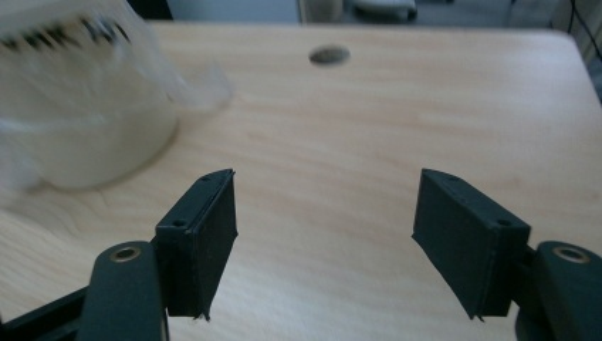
Camera-to-spot at pixel (412, 24) range in inches? No need to be exact. Just the number.
Answer:
65
From where the camera is, is the spot at pixel (277, 210) the more distant one compared to the spot at pixel (531, 97)? Return a boolean.
Answer:
false
How far away does the spot at pixel (430, 114) sit from the point where this was shot in inches? No need to be exact. Just the number.
Answer:
11
Depth estimate for the spot at pixel (310, 306), please. In inches, please. No need to be exact. Just the number.
Answer:
7
Distance from camera to the spot at pixel (247, 134) minus distance to the spot at pixel (185, 273): what is it in inches? No need to be exact. Just the number.
Answer:
8
